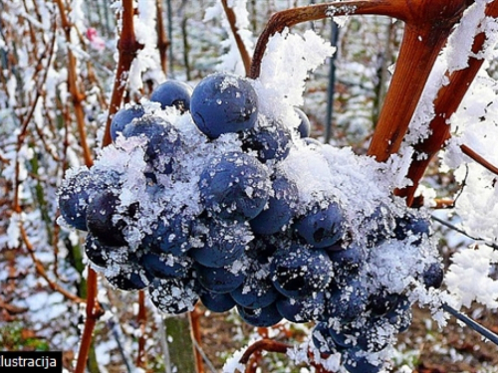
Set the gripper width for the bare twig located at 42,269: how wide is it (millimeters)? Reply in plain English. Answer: In reality, the bare twig located at 42,269 is 4 mm wide.
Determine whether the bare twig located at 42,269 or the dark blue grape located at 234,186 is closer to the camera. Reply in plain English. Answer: Comparing the bare twig located at 42,269 and the dark blue grape located at 234,186, the smaller distance from the camera belongs to the dark blue grape.
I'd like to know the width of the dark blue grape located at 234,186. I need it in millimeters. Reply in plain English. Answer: The estimated width of the dark blue grape located at 234,186 is 14 mm.
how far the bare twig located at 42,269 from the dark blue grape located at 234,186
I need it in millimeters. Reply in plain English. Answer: The distance of the bare twig located at 42,269 from the dark blue grape located at 234,186 is about 331 mm.
